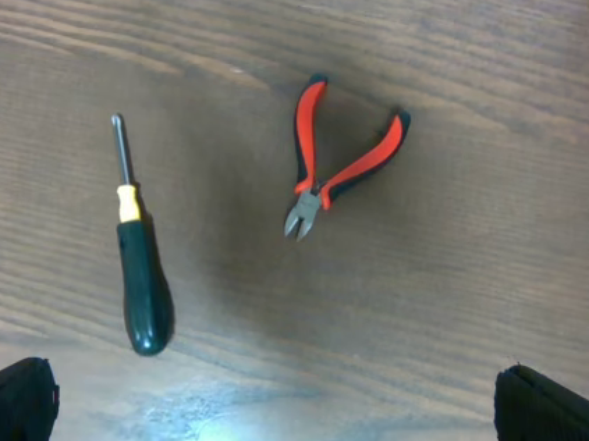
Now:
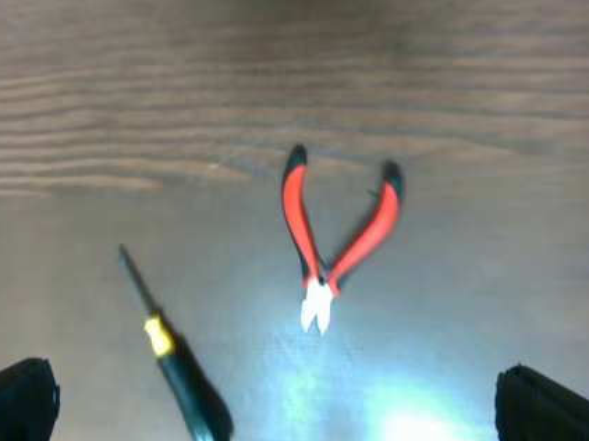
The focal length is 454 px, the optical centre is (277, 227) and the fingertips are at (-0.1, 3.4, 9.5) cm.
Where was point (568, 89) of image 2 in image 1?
[555, 92]
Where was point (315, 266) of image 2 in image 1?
[312, 174]
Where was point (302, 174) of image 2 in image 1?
[320, 92]
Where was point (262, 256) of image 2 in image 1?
[260, 161]
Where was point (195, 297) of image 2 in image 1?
[180, 181]
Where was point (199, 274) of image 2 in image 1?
[191, 161]
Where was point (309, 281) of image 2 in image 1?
[303, 185]
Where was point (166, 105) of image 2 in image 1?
[211, 11]
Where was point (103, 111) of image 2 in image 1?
[150, 1]
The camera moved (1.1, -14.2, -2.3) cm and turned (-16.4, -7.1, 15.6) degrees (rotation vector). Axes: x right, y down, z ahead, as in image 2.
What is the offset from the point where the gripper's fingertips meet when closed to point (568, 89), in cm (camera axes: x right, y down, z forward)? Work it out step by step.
In image 1: (555, 92)
Lens distortion: small
Corrected for the turn = (555, 92) rotated by (16.4, 7.1, -15.6) degrees = (618, -194)
Disparity in y = -194 − 89 = -283 px
Pixels from centre = -194 − 227 = -421 px
Depth = (focal length × move down − pixels from centre × move ahead) ÷ disparity = (454 × (-14.2) − (-421) × (-2.3)) ÷ (-283) = (-6446.8 − 968.3) ÷ (-283) = -7415.1 ÷ (-283) = 26.2 cm
Right of the camera ≈ 17.0 cm
Down from the camera ≈ -8.1 cm
Offset = (right, down, depth) − fingertips = (17.0, -8.1, 26.2) − (-0.1, 3.4, 9.5) = (17.1, -11.5, 16.7) cm
Would closing now pinch that exact spot? no
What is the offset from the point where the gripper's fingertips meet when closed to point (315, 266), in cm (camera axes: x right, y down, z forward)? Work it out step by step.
In image 1: (312, 174)
Lens distortion: small
Corrected for the turn = (312, 174) rotated by (16.4, 7.1, -15.6) degrees = (338, 17)
Disparity in y = 17 − 266 = -249 px
Pixels from centre = 17 − 227 = -210 px
Depth = (focal length × move down − pixels from centre × move ahead) ÷ disparity = (454 × (-14.2) − (-210) × (-2.3)) ÷ (-249) = (-6446.8 − 483) ÷ (-249) = -6929.8 ÷ (-249) = 27.8 cm
Right of the camera = (x − centre x) × depth ÷ focal length = (315 − 277) × 27.8 ÷ 454 = 2.3 cm
Down from the camera = (y − centre y) × depth ÷ focal length = (266 − 227) × 27.8 ÷ 454 = 2.4 cm
Offset = (right, down, depth) − fingertips = (2.3, 2.4, 27.8) − (-0.1, 3.4, 9.5) = (2.4, -1.0, 18.3) cm
Would closing now pinch that exact spot? no
